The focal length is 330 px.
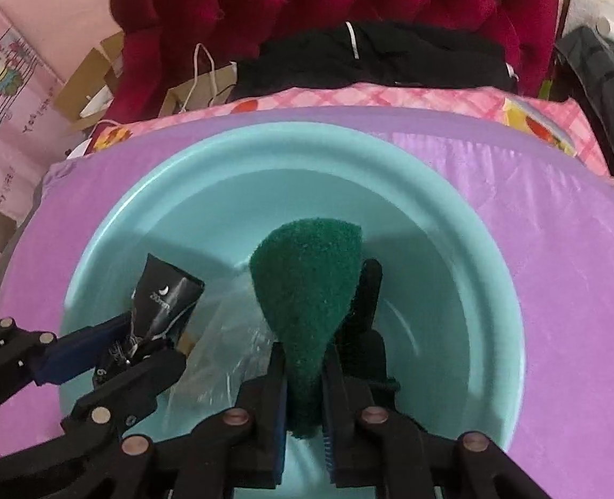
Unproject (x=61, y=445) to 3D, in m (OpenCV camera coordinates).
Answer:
(-0.076, 0.060, 0.067)

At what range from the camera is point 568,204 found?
0.220 metres

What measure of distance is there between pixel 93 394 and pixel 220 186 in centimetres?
15.7

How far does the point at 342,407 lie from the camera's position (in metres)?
0.082

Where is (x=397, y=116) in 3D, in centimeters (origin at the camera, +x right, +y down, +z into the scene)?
(8.9, -13.1, 29.6)

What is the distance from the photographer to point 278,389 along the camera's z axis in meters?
0.090

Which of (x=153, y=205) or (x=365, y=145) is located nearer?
(x=365, y=145)

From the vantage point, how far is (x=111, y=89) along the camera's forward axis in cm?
76.0

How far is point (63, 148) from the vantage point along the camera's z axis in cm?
106.5

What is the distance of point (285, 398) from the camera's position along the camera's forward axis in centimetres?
9.1

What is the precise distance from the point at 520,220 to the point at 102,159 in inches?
18.01

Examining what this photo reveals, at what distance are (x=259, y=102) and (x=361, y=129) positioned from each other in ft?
0.493

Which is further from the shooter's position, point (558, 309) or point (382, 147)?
point (558, 309)

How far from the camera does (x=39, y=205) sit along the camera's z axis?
1.166ft

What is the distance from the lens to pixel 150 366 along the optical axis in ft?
0.359

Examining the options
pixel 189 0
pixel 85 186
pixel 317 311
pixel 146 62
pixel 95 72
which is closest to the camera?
pixel 317 311

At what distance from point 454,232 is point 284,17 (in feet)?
2.621

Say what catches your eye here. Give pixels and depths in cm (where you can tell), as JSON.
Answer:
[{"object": "clear plastic bag", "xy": [222, 341]}, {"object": "basin", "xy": [468, 282], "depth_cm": 14.8}, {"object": "purple cloth", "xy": [591, 282]}]
